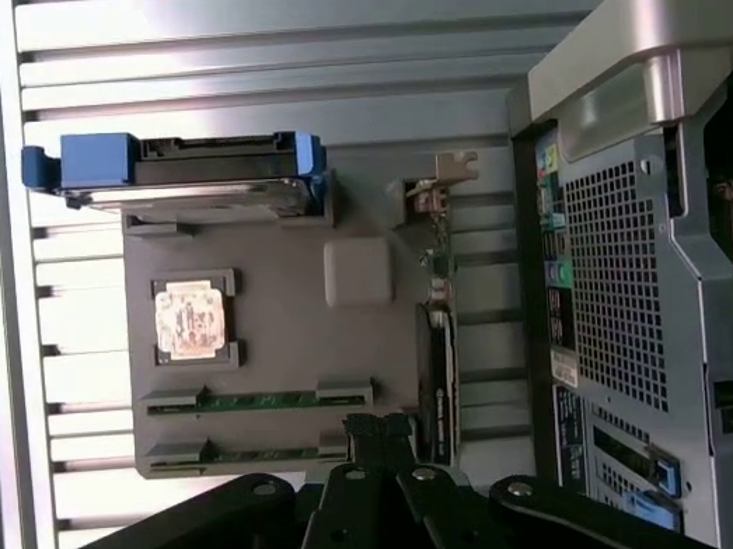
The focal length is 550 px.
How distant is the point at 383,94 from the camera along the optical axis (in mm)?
371

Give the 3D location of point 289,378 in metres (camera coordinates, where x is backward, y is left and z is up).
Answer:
(-0.362, 0.051, -0.068)

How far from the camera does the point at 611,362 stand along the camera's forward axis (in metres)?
0.285

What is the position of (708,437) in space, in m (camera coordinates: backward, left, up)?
(-0.215, -0.130, -0.062)

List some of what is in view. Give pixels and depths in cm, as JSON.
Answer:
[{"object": "square silver processor", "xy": [191, 320], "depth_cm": 34.5}, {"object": "tall dark expansion card", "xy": [436, 369], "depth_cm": 29.5}, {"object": "upright hard drive", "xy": [185, 172], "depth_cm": 21.3}, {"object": "open computer case", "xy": [627, 272], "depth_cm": 26.5}]

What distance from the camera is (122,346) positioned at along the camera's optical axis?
36.5 cm

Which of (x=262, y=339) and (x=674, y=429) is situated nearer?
(x=674, y=429)

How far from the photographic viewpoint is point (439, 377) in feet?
0.968

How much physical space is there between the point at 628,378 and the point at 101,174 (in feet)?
0.824

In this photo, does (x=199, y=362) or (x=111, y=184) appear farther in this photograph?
(x=199, y=362)

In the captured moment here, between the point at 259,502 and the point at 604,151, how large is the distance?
243 millimetres

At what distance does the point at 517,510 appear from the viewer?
0.097m

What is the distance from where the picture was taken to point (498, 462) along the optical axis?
37.9 centimetres

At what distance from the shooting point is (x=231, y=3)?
0.363m

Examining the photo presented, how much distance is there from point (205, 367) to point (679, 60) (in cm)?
29.7

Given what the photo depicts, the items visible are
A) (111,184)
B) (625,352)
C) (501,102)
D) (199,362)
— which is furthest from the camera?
(501,102)

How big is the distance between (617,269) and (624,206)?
0.104ft

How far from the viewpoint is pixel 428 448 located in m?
0.308
